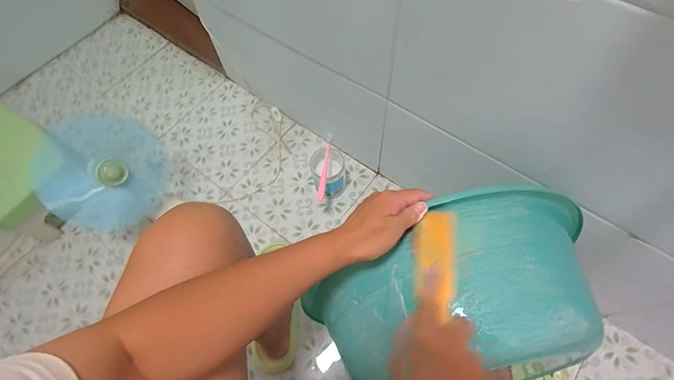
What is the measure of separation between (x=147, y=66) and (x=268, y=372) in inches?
41.13

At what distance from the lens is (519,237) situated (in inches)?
15.68

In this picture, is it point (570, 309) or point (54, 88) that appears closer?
point (570, 309)

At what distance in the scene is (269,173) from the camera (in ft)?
3.105

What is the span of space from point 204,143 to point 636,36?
96.0 cm

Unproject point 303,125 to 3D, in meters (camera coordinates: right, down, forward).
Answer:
(-0.101, -0.195, 1.011)

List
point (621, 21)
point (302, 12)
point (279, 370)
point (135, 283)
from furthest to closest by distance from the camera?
1. point (302, 12)
2. point (279, 370)
3. point (621, 21)
4. point (135, 283)

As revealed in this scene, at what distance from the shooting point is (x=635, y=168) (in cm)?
43.9

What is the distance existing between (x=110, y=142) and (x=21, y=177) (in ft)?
0.809

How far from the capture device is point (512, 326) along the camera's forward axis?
1.150 feet

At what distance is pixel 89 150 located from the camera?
3.267 feet

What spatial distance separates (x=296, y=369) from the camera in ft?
2.404

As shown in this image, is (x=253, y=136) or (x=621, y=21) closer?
(x=621, y=21)

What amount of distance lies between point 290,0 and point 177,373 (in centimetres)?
107.4

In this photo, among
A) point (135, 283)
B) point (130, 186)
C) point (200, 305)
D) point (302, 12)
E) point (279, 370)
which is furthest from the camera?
point (302, 12)

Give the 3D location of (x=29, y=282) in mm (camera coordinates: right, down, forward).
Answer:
(-796, 240, 867)

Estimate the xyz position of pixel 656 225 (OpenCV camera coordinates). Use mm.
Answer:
(473, 52, 495)

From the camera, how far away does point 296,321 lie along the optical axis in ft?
2.503

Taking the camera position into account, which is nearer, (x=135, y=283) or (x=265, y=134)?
(x=135, y=283)

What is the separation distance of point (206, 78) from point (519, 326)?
1090 millimetres

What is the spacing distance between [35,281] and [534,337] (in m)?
1.124

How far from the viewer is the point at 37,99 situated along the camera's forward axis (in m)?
1.091

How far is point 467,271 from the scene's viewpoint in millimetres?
375
